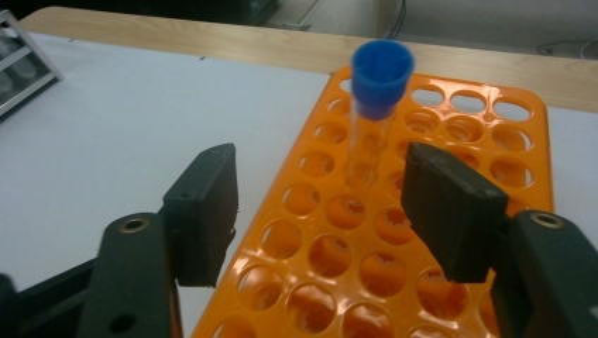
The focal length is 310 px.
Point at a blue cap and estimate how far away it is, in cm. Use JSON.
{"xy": [382, 58], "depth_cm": 8.4}
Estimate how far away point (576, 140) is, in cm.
21.1
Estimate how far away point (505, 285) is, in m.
0.068
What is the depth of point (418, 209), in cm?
9.1
